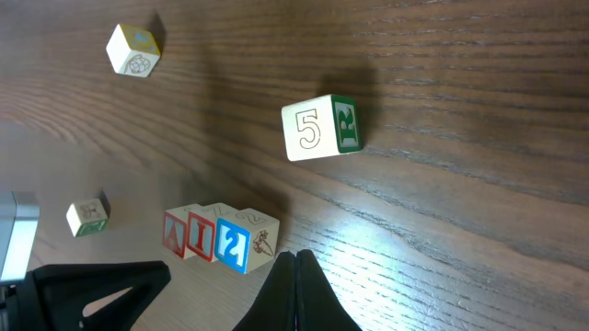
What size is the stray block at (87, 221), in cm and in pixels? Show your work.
Real size ≈ 4.0 cm
Endpoints: (81, 201), (92, 233)
Size in the image = √((92 - 81)² + (233 - 201)²) = 34 px
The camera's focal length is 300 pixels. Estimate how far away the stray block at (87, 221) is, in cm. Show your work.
Depth = focal length × real size / size in the image = 300 × 4.0 / 34 = 35.3 cm
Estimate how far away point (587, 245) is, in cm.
11.5
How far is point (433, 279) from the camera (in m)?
0.149
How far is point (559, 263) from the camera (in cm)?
12.1
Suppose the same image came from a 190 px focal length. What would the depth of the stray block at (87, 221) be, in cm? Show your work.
Depth = focal length × real size / size in the image = 190 × 4.0 / 34 = 22.4 cm
